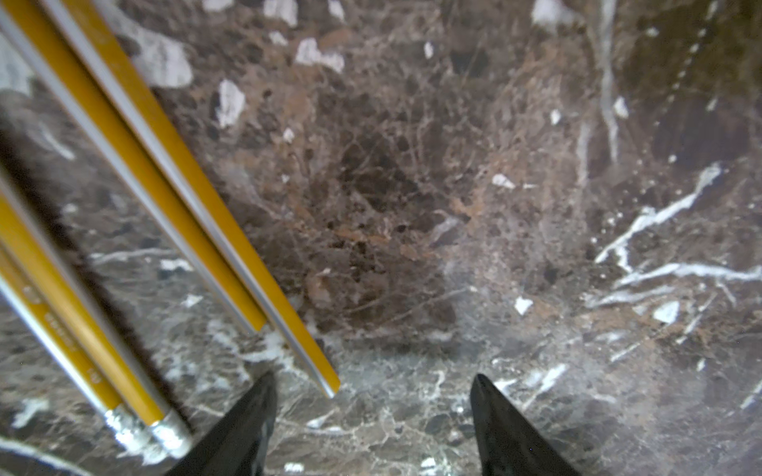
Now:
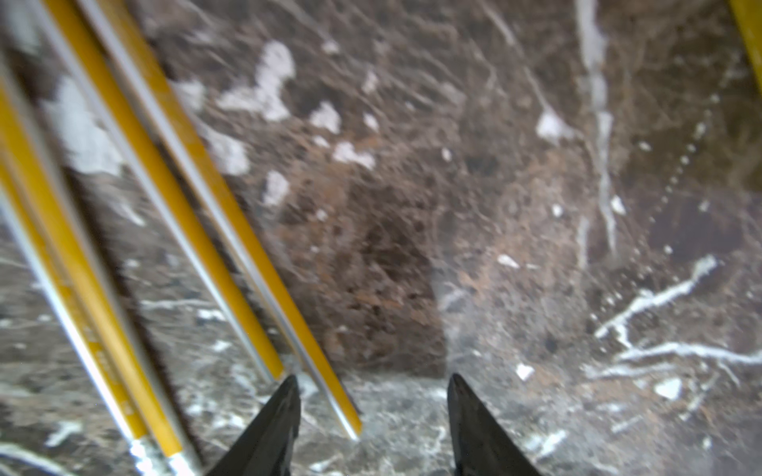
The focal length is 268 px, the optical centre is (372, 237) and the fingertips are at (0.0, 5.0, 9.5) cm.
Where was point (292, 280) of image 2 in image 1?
[263, 218]
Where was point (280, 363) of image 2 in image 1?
[260, 315]
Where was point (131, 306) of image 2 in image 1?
[78, 261]
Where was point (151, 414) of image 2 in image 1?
[123, 383]
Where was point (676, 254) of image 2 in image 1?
[680, 163]
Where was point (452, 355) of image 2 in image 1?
[447, 293]
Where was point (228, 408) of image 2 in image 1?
[211, 370]
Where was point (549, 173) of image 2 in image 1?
[546, 70]
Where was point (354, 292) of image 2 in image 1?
[334, 227]
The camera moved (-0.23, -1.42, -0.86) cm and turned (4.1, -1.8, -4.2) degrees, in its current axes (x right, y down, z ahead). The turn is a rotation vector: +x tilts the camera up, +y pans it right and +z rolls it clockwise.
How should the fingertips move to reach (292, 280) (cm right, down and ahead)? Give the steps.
Same point in image 1: (263, 218)
Lens distortion: small
Without the rotation = (263, 218) rotated by (-4.1, 1.8, 4.2) degrees = (274, 230)
Parallax in y = 230 - 280 = -50 px
Pixels from centre = 230 - 237 = -7 px
Depth = (focal length * move down - pixels from centre * move ahead) / parallax = (268 * (-1.42) - (-7) * (-0.86)) / (-50) = (-380.56 - 6.02) / (-50) = -386.58 / (-50) = 7.7 cm
Right of the camera = (x - centre x) * depth / focal length = (292 - 372) * 7.7 / 268 = -2.3 cm
Down from the camera = (y - centre y) * depth / focal length = (280 - 237) * 7.7 / 268 = 1.2 cm
Offset = (right, down, depth) - fingertips = (-2.3, 1.2, 7.7) - (0.0, 5.0, 9.5) = (-2.3, -3.8, -1.8) cm
Between the fingers? no
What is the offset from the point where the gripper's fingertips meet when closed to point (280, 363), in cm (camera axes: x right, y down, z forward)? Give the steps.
Same point in image 1: (260, 315)
Lens distortion: small, but non-square pixels can throw off triangulation
Depth by eye ≈ 9.1 cm
Right of the camera ≈ -3.1 cm
Down from the camera ≈ 4.0 cm
Offset = (right, down, depth) - fingertips = (-3.1, 4.0, 9.1) - (0.0, 5.0, 9.5) = (-3.1, -1.0, -0.4) cm
Between the fingers? maybe
